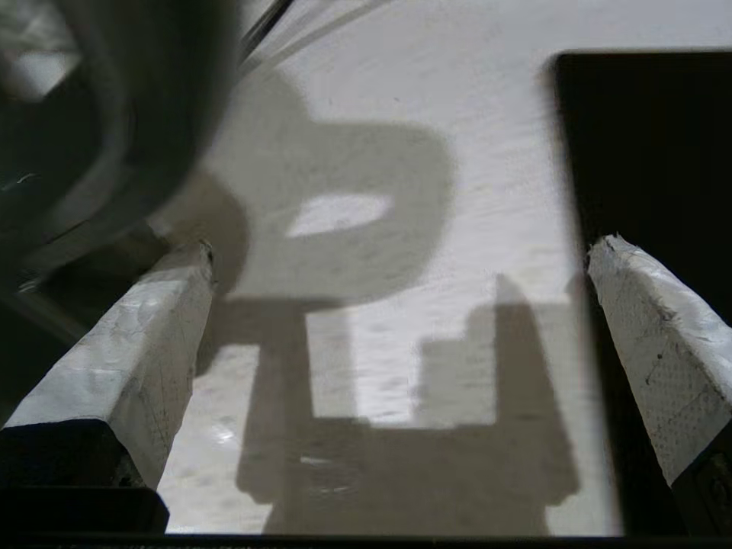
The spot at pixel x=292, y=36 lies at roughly 0.250 m from the camera.
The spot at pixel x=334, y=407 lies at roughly 0.162 m from the camera.
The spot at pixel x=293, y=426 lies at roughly 0.159 m from the camera.
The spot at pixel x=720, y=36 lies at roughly 0.235 m from the camera.
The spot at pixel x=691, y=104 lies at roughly 0.215 m from the camera.
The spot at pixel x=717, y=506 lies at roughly 0.080 m from the camera.
